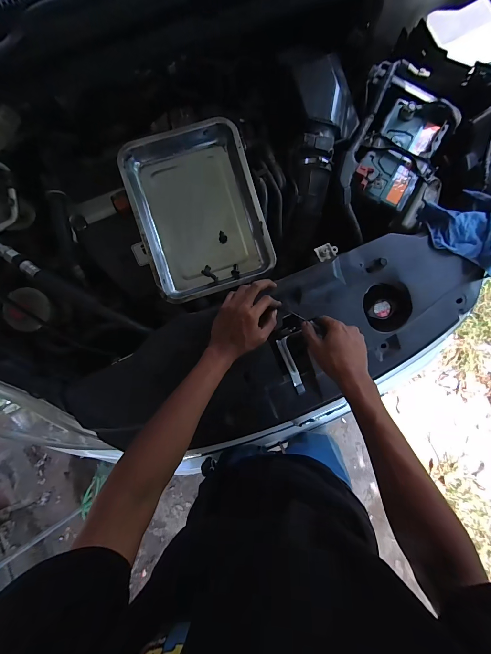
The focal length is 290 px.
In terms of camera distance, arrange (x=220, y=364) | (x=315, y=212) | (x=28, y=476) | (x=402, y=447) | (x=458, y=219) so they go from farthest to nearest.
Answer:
(x=28, y=476) → (x=315, y=212) → (x=458, y=219) → (x=220, y=364) → (x=402, y=447)

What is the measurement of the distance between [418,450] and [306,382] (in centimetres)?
133.1

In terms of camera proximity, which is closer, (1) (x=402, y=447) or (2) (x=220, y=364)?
(1) (x=402, y=447)

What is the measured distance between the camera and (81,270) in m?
0.646

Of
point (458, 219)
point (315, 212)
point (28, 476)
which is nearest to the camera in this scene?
point (458, 219)

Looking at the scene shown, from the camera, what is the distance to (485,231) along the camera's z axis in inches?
22.39

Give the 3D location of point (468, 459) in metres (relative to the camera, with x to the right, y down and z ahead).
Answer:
(1.202, 0.715, 1.547)

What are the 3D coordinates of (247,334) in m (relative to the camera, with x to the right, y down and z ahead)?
(0.004, 0.013, 0.512)

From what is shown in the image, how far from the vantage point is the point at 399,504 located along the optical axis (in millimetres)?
383

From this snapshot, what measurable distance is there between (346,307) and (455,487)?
1592 mm

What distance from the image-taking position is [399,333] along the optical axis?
0.610 meters

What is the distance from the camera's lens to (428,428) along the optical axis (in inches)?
60.42

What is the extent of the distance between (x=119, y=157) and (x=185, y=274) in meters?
0.271

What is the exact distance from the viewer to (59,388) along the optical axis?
0.568m

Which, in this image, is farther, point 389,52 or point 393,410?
point 393,410

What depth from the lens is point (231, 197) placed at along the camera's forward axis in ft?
2.156

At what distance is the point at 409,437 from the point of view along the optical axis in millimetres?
1530

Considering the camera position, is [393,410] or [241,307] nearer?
[241,307]

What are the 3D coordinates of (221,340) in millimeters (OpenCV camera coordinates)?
(-43, 24, 518)

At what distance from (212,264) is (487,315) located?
1614 millimetres

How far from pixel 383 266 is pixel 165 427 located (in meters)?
0.503

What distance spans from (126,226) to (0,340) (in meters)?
0.344

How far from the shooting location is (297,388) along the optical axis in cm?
58.0
